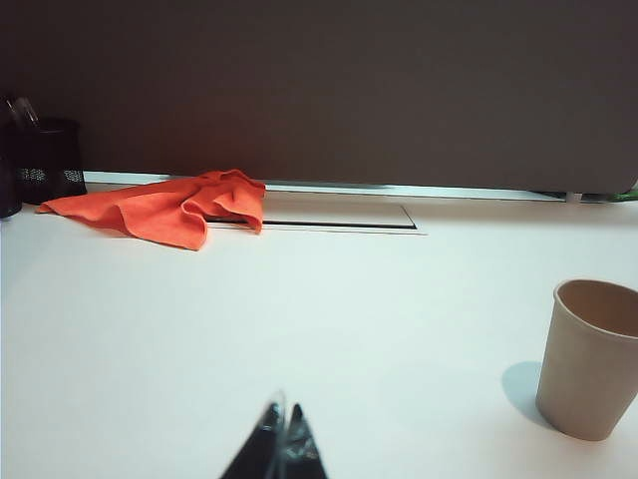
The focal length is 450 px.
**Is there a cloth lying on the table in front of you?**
Yes, there is.

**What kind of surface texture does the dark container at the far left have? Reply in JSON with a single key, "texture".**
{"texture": "mesh"}

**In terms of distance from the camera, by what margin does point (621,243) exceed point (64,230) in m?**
0.091 m.

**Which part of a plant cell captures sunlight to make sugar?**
The chloroplast

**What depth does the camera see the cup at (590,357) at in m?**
0.285 m.

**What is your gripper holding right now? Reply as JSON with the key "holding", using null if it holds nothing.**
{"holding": null}

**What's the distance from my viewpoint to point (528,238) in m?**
0.633 m.

